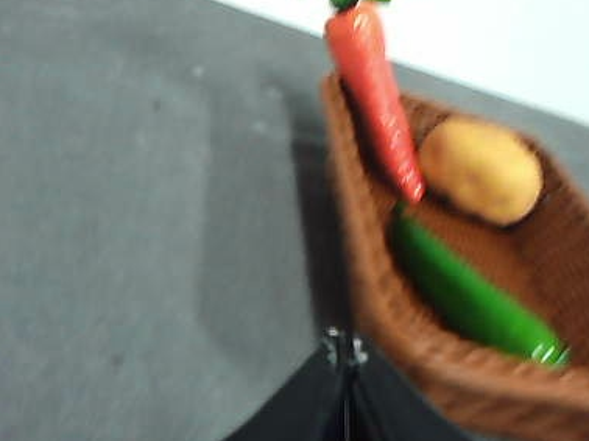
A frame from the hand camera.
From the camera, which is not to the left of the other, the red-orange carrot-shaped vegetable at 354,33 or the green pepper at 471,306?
the green pepper
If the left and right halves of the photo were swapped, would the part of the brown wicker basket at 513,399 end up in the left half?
yes
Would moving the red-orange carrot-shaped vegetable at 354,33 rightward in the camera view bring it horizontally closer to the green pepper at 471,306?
yes
